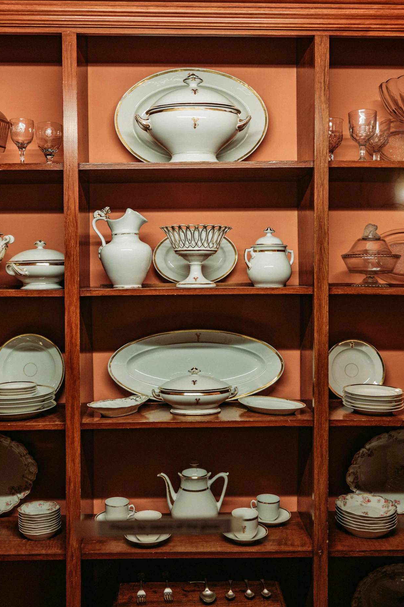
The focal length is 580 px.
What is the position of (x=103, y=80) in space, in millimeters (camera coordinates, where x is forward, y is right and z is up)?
(2129, -366, 831)

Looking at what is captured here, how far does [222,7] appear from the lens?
1896 millimetres

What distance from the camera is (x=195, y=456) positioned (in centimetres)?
224

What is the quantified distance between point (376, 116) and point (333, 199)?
331mm

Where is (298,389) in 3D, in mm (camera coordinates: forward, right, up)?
(2233, 365, -326)

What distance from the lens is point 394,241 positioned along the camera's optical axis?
7.18 ft

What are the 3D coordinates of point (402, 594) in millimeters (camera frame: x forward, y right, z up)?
(2233, 748, -1086)

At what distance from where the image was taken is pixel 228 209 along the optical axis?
7.14 ft

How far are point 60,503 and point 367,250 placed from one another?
147cm

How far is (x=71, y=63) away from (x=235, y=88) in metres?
0.61

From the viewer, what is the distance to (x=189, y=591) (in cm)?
198

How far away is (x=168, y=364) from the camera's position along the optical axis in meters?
2.16

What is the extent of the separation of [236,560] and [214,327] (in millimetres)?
832

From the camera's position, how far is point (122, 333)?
2183 mm

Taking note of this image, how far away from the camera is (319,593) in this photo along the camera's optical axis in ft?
6.39

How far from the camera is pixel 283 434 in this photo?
88.2 inches

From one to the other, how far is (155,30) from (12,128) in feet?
1.92

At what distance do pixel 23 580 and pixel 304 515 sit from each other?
109cm
